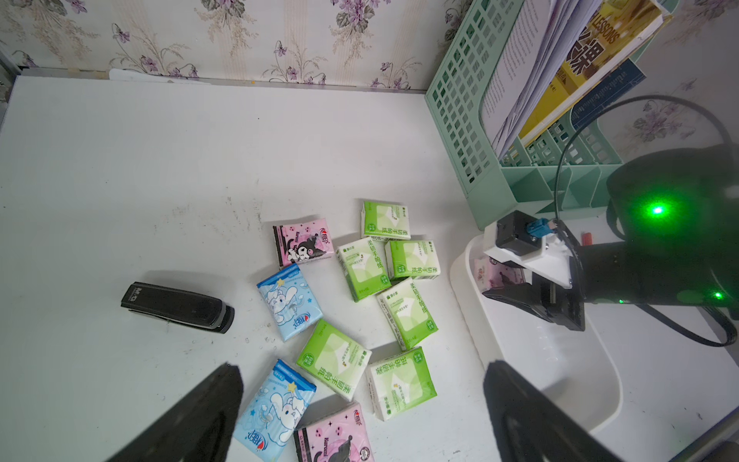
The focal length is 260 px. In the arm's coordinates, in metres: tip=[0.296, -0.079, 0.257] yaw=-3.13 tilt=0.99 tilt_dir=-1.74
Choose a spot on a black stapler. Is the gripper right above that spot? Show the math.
Black stapler: at (177, 306)
Where the gripper would land: (313, 376)
Gap right in the picture ~ -0.146 m
Gap up in the picture ~ 0.062 m
Picture right, in the arm's axes = (cos(yaw), sin(yaw)) = (cos(-3.13), sin(-3.13)) = (-1.000, -0.012)
Picture up, in the arm's axes = (-sin(yaw), cos(yaw)) = (0.012, -1.000)
Move = gap right * picture right + gap up * picture up = -0.146 * (-1.000, -0.012) + 0.062 * (0.012, -1.000) = (0.147, -0.060) m
New position = tip + move = (0.296, -0.079) + (0.147, -0.060) = (0.443, -0.139) m
Length of the move = sqrt(0.147**2 + (-0.060)**2) = 0.159 m
Lined up (within 0.02 m)? 0.159 >= 0.02, so no
